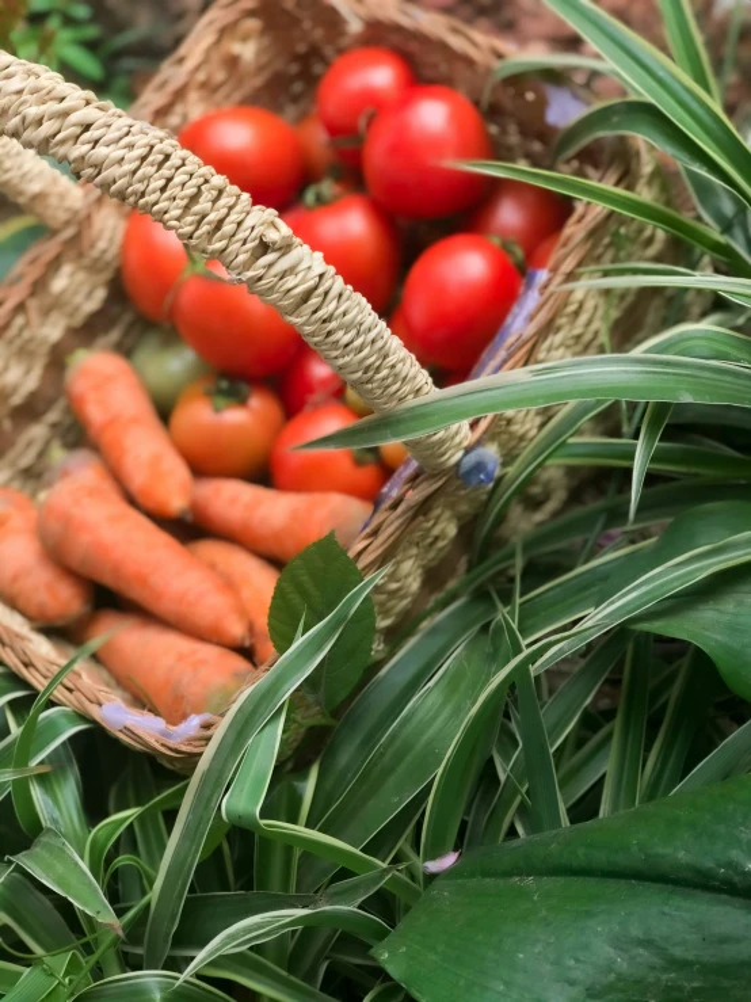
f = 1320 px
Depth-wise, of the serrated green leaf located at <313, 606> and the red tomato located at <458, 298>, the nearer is the serrated green leaf.
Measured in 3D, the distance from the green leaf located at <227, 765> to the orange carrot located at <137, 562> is 16 cm.
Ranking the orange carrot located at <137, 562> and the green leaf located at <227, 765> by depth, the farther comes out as the orange carrot.
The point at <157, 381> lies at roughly 72 cm from the camera.
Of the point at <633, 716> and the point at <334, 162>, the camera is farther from the point at <334, 162>.
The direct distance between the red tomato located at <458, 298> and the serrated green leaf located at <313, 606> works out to 18 cm.
